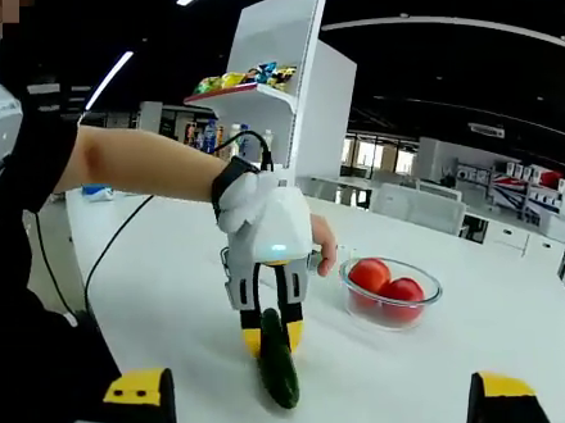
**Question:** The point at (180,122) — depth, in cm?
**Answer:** 699.6

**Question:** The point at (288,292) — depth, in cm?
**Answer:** 27.7

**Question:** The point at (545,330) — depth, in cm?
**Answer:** 30.3

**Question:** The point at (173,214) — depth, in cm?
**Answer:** 88.0

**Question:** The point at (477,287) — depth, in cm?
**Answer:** 49.9

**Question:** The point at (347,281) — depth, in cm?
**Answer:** 37.1

